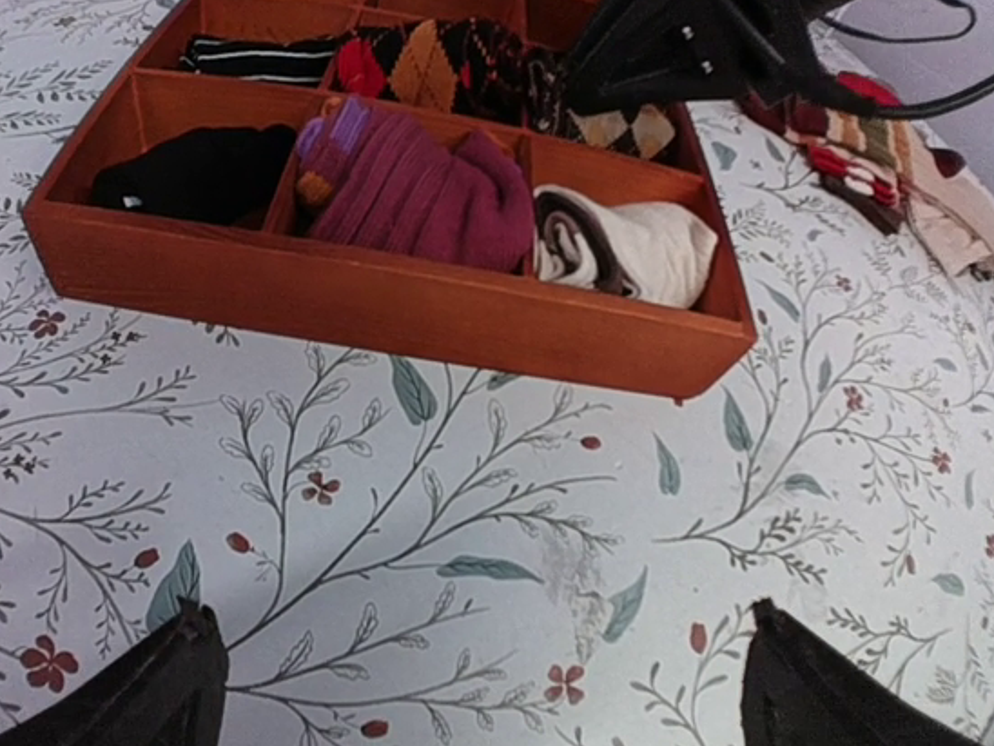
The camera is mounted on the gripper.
Vertical misalignment, gripper frame, to the sock fabric at pixel 648,251: how much and which way? Roughly is fine.
Answer:
up by 0.02 m
In this wrist-cam shot, is the sock fabric at pixel 648,251 on the left or the right side of the fingers?
Answer:
right
How far is it, along the gripper's heading, from the fingertips to the sock fabric at pixel 648,251? Roughly is fine.
Answer:
0.16 m
